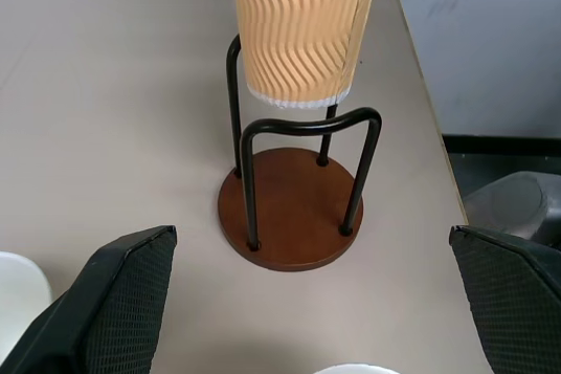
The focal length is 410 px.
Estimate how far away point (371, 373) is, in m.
0.16
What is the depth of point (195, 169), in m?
0.32
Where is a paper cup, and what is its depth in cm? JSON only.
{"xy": [304, 5], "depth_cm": 16.4}
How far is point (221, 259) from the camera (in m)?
0.28
